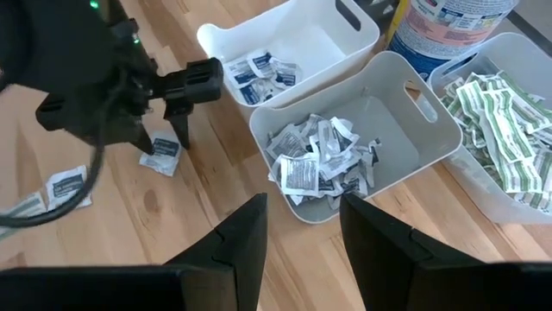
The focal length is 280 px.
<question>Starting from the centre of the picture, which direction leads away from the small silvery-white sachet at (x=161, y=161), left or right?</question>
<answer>Right.</answer>
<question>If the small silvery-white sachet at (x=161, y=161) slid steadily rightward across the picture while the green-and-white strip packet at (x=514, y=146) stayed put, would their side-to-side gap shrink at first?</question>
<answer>Yes.</answer>
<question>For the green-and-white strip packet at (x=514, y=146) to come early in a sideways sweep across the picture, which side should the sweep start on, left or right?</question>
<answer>Right.</answer>
